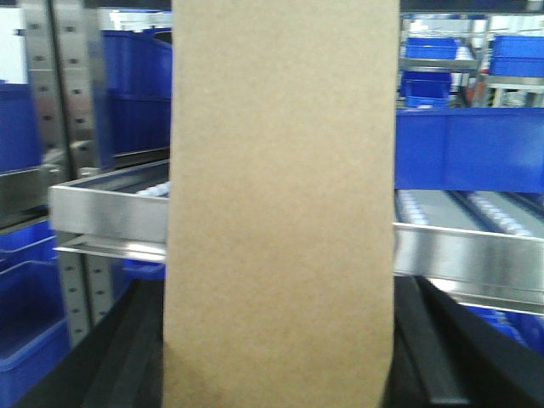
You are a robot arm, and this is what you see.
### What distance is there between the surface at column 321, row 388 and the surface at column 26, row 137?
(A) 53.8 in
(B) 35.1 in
B

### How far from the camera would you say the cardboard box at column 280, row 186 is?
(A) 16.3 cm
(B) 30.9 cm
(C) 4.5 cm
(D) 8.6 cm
D

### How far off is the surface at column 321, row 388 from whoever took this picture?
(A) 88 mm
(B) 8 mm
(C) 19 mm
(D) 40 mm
A

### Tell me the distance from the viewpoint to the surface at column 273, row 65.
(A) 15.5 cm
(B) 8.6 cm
B

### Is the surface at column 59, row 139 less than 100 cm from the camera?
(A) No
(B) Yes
B

